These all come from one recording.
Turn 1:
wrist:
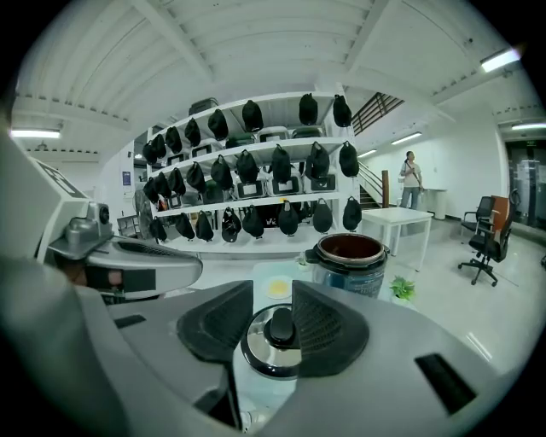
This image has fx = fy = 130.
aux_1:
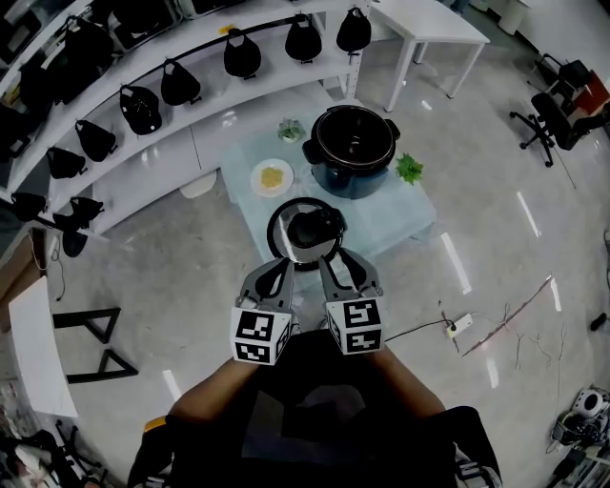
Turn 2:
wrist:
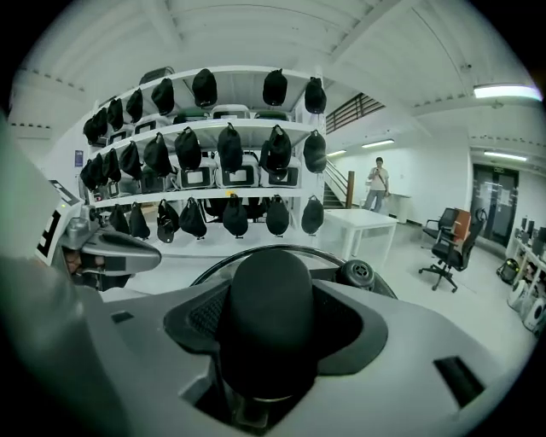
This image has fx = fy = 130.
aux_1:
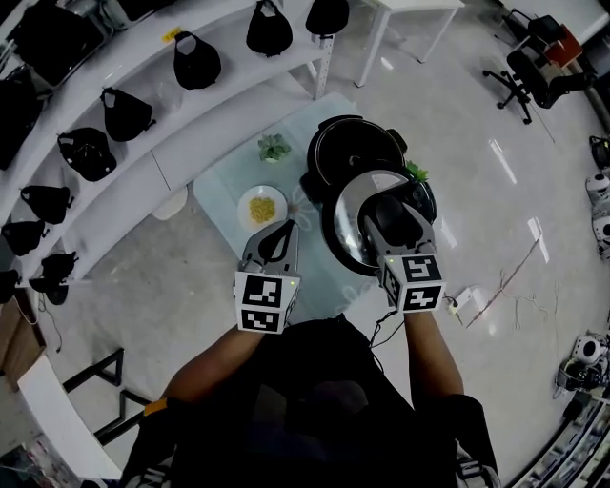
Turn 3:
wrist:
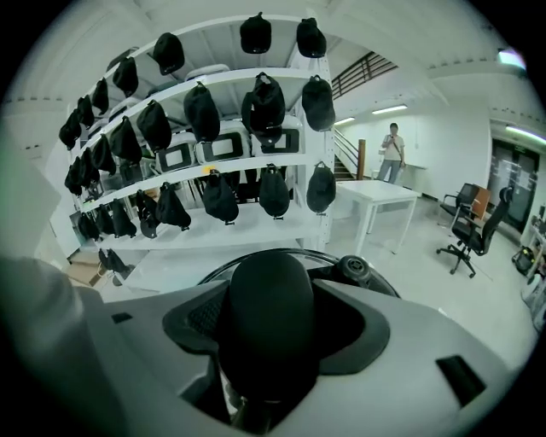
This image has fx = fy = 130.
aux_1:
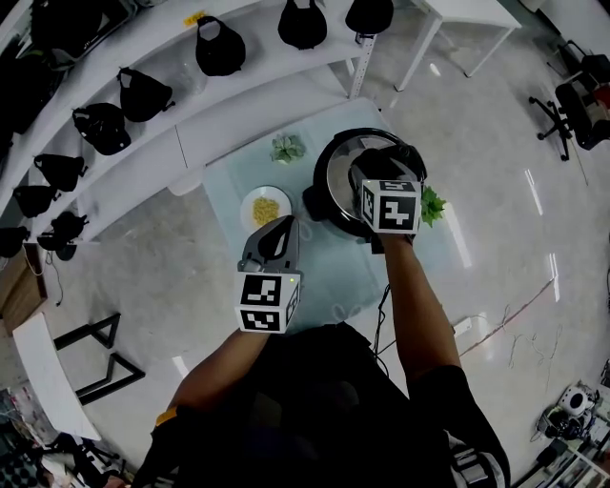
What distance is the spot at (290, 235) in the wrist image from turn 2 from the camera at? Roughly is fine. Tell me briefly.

Approximately 1.13m.

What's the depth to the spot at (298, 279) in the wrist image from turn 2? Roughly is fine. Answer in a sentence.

The depth is 0.10m.

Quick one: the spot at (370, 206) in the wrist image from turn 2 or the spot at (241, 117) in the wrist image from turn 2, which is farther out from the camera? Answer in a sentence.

The spot at (370, 206) in the wrist image from turn 2 is farther.

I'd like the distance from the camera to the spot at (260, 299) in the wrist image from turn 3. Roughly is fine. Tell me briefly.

Looks like 0.09m.

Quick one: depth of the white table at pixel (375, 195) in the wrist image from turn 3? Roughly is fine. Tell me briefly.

Approximately 0.85m.

